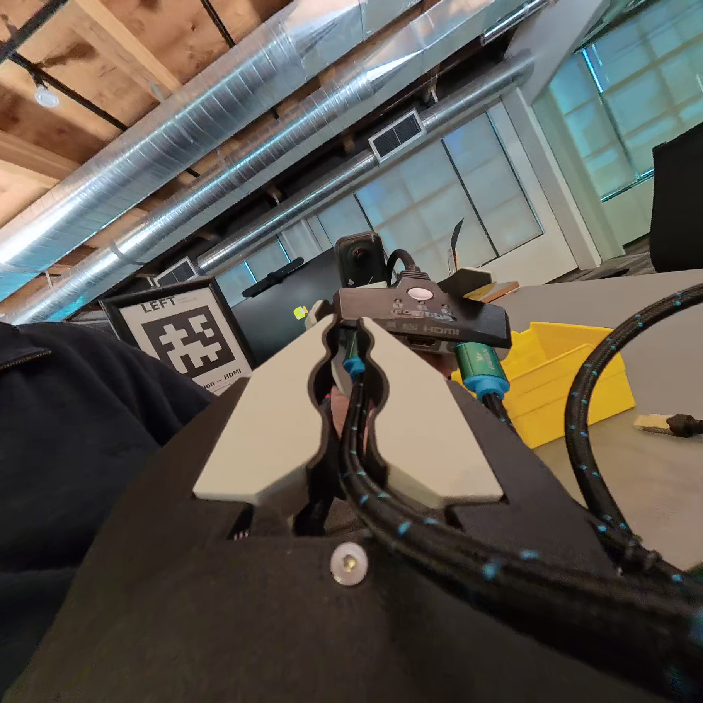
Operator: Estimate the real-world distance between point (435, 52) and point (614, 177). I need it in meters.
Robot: 3.248 meters.
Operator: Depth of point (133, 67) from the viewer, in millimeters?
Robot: 2100 millimeters.
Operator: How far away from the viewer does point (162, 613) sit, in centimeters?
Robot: 4.4 centimeters.
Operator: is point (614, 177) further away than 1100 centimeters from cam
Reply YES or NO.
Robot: NO.
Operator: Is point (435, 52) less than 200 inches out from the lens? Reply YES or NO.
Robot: YES.
